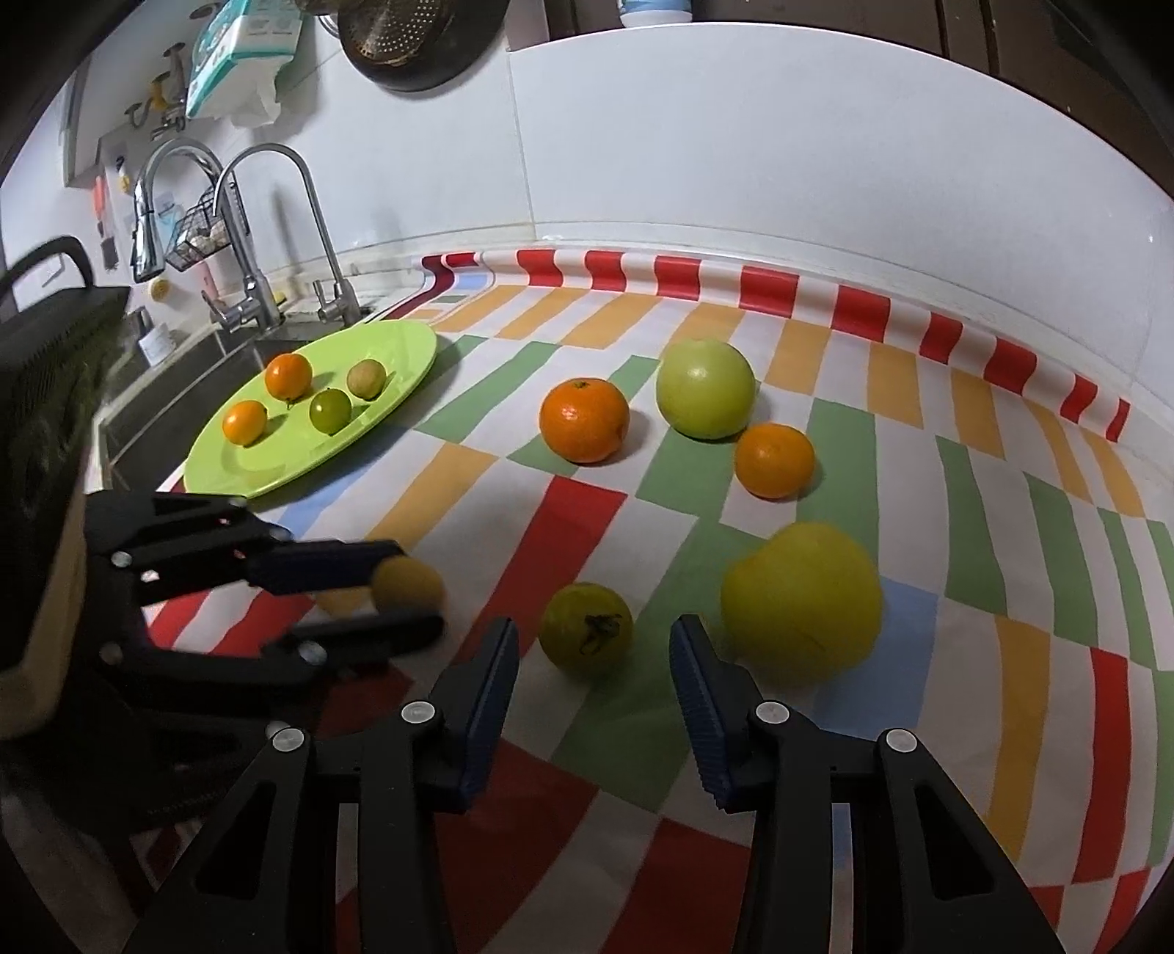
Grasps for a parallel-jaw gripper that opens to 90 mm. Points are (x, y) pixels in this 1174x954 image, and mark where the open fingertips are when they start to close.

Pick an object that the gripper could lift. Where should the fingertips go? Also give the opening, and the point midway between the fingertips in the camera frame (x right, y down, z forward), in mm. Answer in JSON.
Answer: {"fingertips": [[693, 575], [883, 680]], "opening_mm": 73, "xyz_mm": [61, 39, 129]}

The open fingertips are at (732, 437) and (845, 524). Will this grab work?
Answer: No

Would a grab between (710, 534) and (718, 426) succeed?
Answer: No

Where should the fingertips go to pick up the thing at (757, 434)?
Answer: [[692, 486], [830, 452]]

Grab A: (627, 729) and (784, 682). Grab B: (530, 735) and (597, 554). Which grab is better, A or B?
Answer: B

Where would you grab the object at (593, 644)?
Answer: [[513, 659], [663, 623]]

